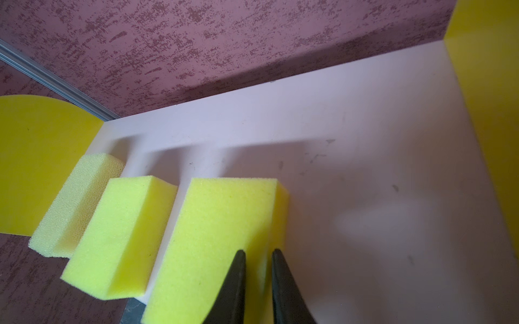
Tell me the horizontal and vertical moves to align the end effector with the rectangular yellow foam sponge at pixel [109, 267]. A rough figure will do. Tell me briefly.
That's 106 millimetres left and 40 millimetres down.

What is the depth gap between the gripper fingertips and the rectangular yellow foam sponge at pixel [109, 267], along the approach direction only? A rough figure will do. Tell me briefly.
Looks like 25 millimetres.

